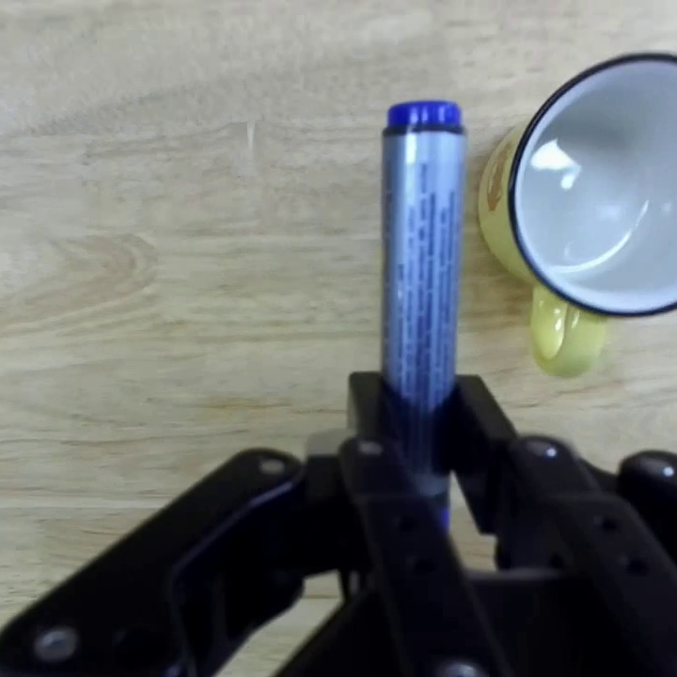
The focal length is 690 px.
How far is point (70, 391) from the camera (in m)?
0.37
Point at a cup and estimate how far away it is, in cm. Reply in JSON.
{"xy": [628, 180], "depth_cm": 32.5}
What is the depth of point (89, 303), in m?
0.36
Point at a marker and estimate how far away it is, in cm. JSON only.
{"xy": [424, 133], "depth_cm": 14.5}
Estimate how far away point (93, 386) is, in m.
0.37
